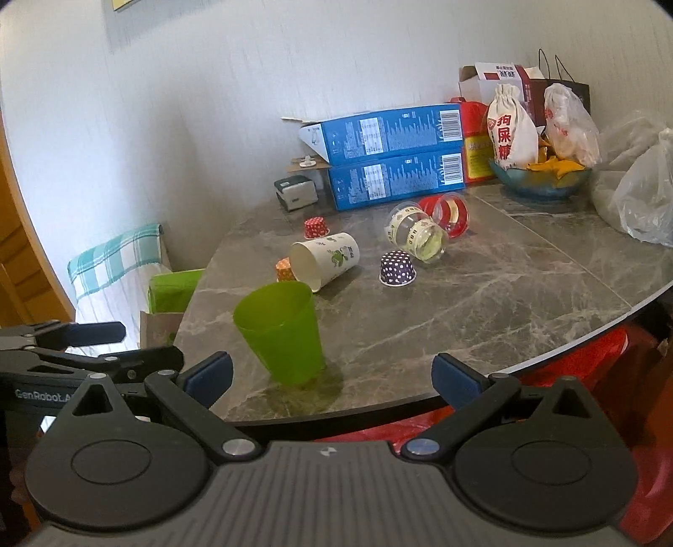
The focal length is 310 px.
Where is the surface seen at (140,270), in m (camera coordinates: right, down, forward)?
(-0.588, -0.024, 0.842)

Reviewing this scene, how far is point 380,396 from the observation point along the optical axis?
0.26 m

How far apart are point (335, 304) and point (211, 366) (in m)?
0.29

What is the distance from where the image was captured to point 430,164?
2.109ft

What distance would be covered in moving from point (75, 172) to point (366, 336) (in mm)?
1118

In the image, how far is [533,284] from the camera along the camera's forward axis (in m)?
0.33

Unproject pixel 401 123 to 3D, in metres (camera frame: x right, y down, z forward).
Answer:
(0.146, -0.327, 0.594)

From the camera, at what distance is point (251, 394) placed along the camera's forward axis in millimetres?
293

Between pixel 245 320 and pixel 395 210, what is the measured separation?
270 mm

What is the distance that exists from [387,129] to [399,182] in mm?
122

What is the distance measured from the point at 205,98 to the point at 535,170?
2.805 ft

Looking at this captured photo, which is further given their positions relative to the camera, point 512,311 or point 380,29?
point 380,29

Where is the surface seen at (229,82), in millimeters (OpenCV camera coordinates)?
(-290, -559, 736)

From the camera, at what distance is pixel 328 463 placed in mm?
51

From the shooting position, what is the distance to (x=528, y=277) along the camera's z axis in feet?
1.13

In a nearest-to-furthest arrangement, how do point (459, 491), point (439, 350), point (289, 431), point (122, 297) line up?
point (459, 491)
point (289, 431)
point (439, 350)
point (122, 297)

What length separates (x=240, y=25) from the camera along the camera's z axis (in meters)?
0.65

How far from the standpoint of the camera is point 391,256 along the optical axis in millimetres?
406

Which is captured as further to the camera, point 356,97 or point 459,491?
point 356,97

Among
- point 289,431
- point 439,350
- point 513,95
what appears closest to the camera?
point 289,431

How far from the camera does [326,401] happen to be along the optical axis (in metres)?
0.27

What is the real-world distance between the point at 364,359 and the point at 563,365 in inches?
8.22

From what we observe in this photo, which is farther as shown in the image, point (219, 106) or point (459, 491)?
point (219, 106)
